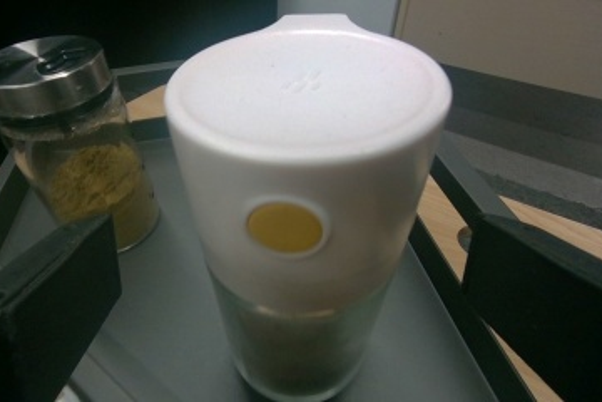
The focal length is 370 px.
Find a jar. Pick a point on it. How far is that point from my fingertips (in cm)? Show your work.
Where the fingertips would meet: at (287, 222), depth ≈ 11.2 cm
Jar: at (45, 79), depth ≈ 13.6 cm
Forward = object depth − fingertip depth = 13.6 − 11.2 = 2.4 cm
Right of the fingertips ≈ -8.9 cm
Down from the fingertips ≈ -5.2 cm
Distance = √(forward² + right² + down²) = √(2.4² + (-8.9)² + (-5.2)²) = 10.6 cm
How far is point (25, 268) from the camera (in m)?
0.066
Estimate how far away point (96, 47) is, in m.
0.152
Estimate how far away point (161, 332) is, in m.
0.175
